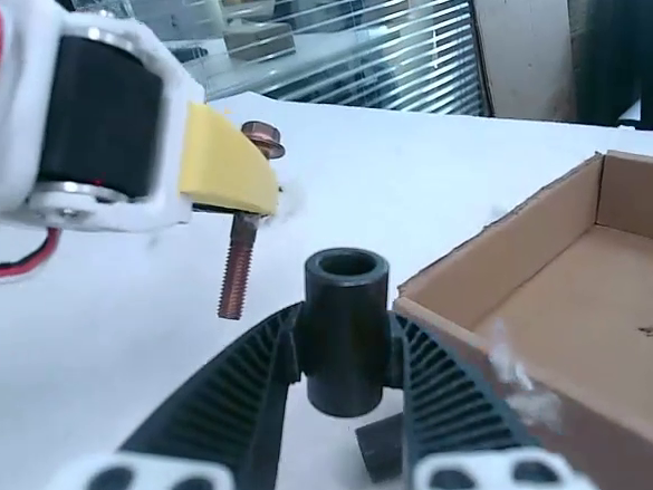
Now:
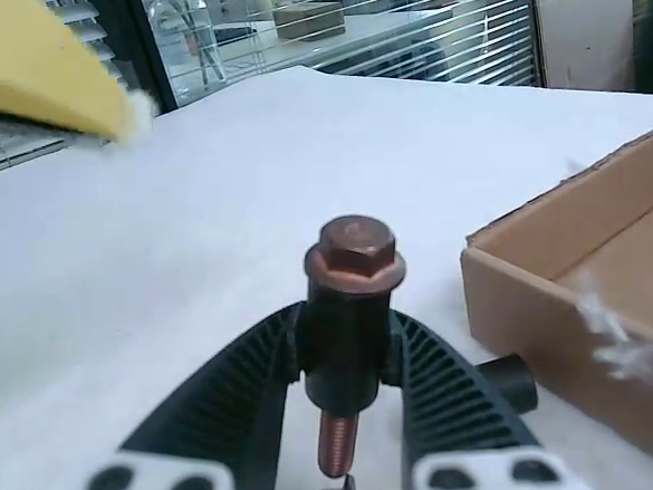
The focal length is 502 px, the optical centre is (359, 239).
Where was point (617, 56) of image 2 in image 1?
[558, 71]
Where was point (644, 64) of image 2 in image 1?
[584, 77]
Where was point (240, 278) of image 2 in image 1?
[188, 324]
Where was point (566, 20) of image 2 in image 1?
[508, 39]
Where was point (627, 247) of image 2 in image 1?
[549, 282]
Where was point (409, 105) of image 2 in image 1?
[355, 135]
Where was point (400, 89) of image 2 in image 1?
[349, 117]
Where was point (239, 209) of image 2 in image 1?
[187, 249]
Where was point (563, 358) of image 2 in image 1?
hidden
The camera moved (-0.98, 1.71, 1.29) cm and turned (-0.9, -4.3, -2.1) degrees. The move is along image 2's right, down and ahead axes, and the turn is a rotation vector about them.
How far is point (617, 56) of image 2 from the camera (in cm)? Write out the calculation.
Same point in image 1: (558, 71)
Lens distortion: small
With the camera's turn undone = (558, 71) rotated by (0.9, 4.3, 2.1) degrees = (611, 65)
Parallax in y = 65 - 56 = 9 px, too small to triangulate
Depth by eye ~ 133.5 cm
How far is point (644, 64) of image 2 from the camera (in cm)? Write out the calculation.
Same point in image 1: (584, 77)
Lens distortion: small
With the camera's turn undone = (584, 77) rotated by (0.9, 4.3, 2.1) degrees = (639, 71)
Parallax in y = 71 - 64 = 7 px, too small to triangulate
Depth by eye ~ 142.6 cm
